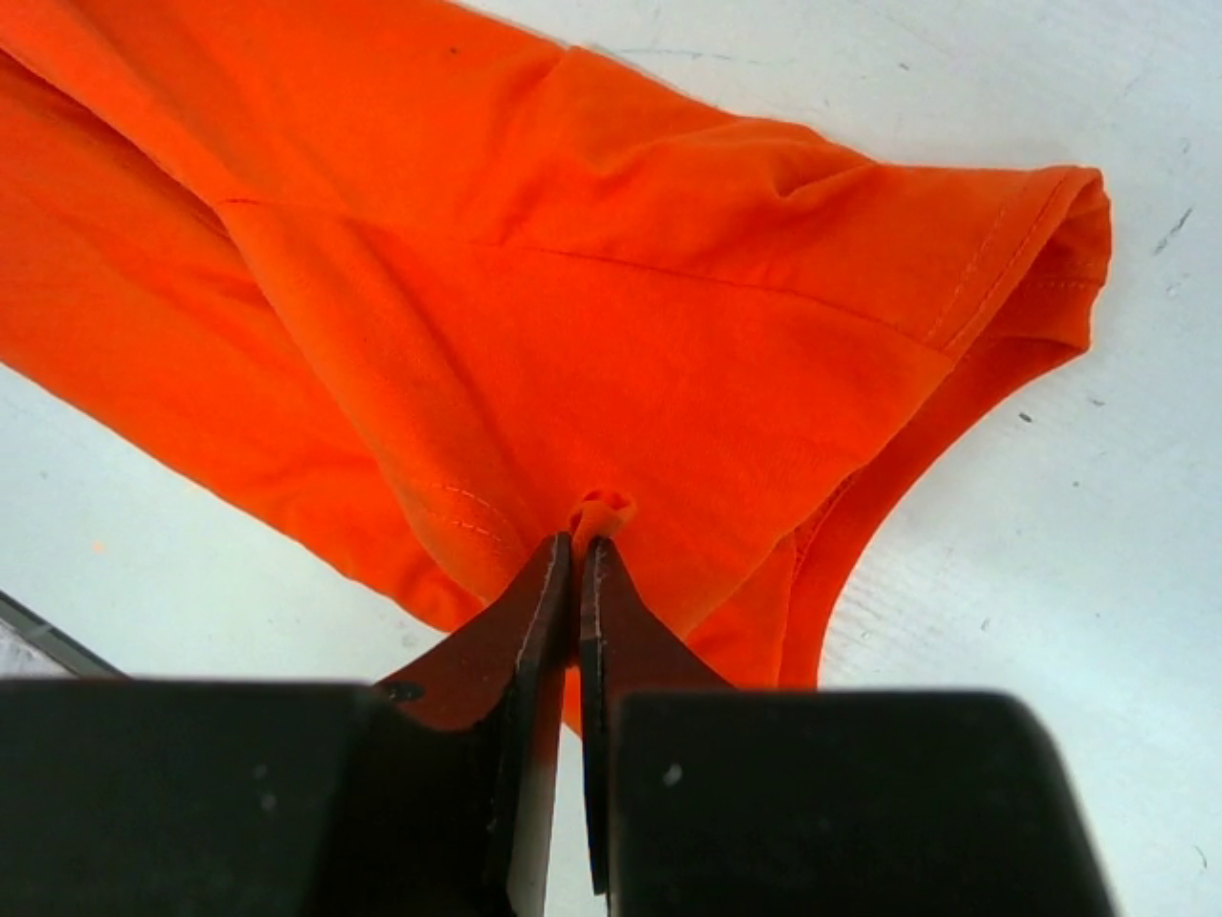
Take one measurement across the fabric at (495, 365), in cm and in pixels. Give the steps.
True size ≈ 21.6 cm
Endpoints: (429, 622), (577, 48)
Apparent size = √((577 − 429)² + (622 − 48)²) = 593 px
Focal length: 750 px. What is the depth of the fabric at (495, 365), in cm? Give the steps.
Depth = focal length × true size / apparent size = 750 × 21.6 / 593 = 27.3 cm
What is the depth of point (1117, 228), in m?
0.23
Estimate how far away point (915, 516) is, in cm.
26.1
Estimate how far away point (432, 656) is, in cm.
8.7
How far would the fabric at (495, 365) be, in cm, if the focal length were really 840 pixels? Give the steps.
Depth = focal length × true size / apparent size = 840 × 21.6 / 593 = 30.6 cm
